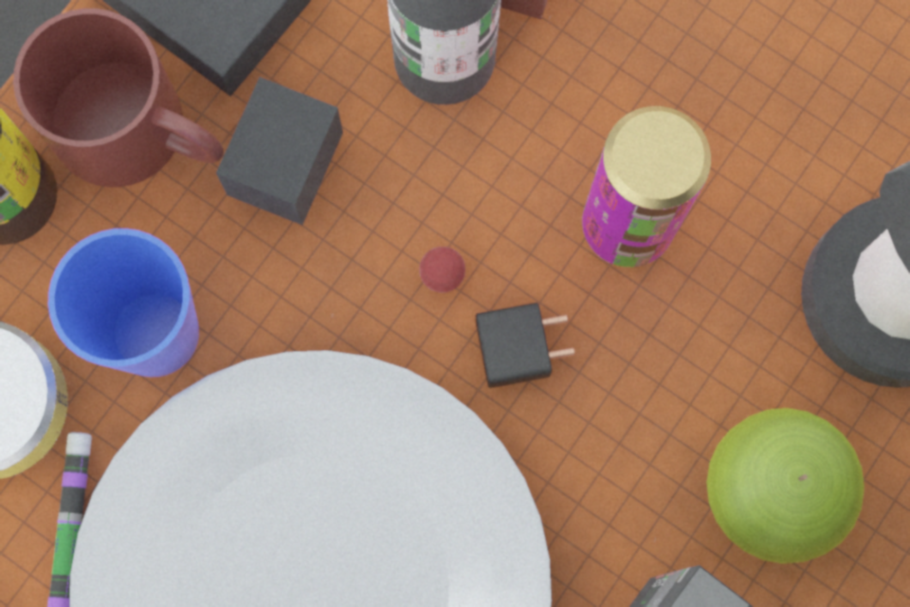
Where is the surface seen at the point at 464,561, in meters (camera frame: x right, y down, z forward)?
(0.005, 0.140, 0.854)

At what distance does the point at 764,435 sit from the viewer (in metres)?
0.81

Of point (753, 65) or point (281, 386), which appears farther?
point (753, 65)

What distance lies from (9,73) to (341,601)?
3.984 ft

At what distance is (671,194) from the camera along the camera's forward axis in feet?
2.51

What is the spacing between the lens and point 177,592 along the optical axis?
853 mm

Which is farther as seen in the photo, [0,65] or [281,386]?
[0,65]

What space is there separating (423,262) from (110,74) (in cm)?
21.8

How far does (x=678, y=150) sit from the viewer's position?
769 millimetres

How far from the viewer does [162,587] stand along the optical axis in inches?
33.49

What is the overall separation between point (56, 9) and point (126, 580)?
1207mm

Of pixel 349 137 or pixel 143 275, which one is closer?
pixel 143 275

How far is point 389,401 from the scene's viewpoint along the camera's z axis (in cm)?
86.3

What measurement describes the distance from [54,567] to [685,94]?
1.464 feet

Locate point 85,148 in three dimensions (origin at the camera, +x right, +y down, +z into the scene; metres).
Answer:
(-0.196, -0.082, 0.831)

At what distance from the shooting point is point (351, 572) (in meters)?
0.85

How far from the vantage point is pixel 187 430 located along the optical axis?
859mm
